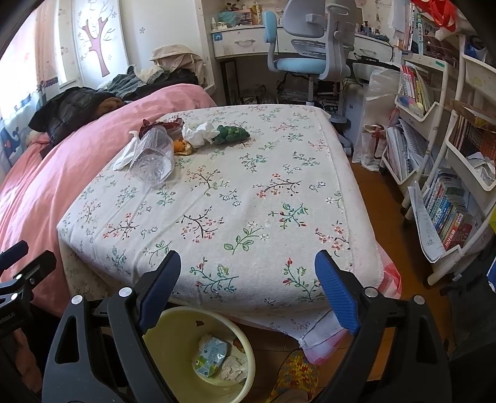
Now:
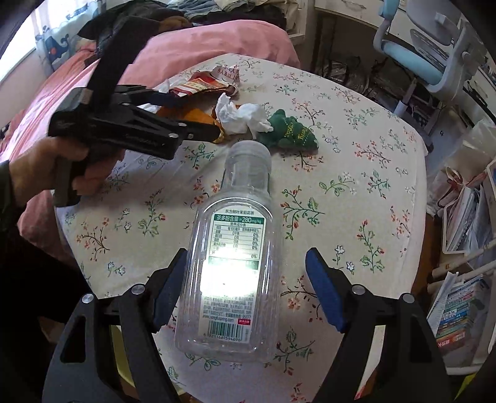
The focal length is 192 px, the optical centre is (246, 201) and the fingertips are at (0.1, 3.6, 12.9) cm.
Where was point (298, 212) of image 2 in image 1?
[253, 161]
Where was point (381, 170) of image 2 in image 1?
[294, 131]
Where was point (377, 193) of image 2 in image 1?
[296, 140]
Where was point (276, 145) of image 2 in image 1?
[225, 141]
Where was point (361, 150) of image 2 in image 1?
[277, 128]
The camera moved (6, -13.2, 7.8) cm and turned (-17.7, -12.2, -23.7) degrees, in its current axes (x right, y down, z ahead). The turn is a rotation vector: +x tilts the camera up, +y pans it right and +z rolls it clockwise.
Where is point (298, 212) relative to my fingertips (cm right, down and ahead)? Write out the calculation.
Match in image 1: (253, 161)
Lens distortion: small
Corrected for the turn = (253, 161) rotated by (17.7, 12.2, 23.7) degrees = (329, 108)
Parallax in y = 108 - 212 = -104 px
Pixels from centre = 108 - 201 = -93 px
Depth = (focal length · move down - pixels from centre · move ahead) / parallax = (192 · (-13.2) - (-93) · 7.8) / (-104) = (-2534.4 - (-725.4)) / (-104) = -1809 / (-104) = 17.4 cm
Right of the camera = (x - centre x) · depth / focal length = (298 - 246) · 17.4 / 192 = 4.7 cm
Down from the camera = (y - centre y) · depth / focal length = (212 - 201) · 17.4 / 192 = 1.0 cm
From the fingertips = (right, down, depth) - fingertips = (4.7, 1.0, 17.4) - (0.1, 3.6, 12.9) = (4.6, -2.6, 4.5) cm
Between the fingers? no
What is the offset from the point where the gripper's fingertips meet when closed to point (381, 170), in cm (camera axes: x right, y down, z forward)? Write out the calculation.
Match in image 1: (294, 131)
Lens distortion: large, but it has little effect on this depth
Corrected for the turn = (294, 131) rotated by (17.7, 12.2, 23.7) degrees = (400, 87)
Parallax in y = 87 - 170 = -83 px
Pixels from centre = 87 - 201 = -114 px
Depth = (focal length · move down - pixels from centre · move ahead) / parallax = (192 · (-13.2) - (-114) · 7.8) / (-83) = (-2534.4 - (-889.2)) / (-83) = -1645.2 / (-83) = 19.8 cm
Right of the camera ≈ 17.3 cm
Down from the camera ≈ -4.0 cm
From the fingertips = (right, down, depth) - fingertips = (17.3, -4.0, 19.8) - (0.1, 3.6, 12.9) = (17.2, -7.6, 6.9) cm
Between the fingers? no
